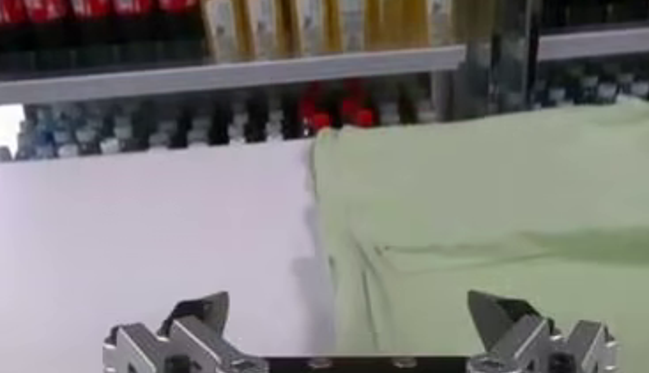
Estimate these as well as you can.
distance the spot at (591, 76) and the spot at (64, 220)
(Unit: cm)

111.3 cm

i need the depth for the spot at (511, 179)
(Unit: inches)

15.6 in

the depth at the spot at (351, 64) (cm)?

96.9 cm

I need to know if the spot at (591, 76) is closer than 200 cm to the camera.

yes

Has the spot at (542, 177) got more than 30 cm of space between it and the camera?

yes

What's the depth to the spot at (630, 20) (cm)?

100.2 cm

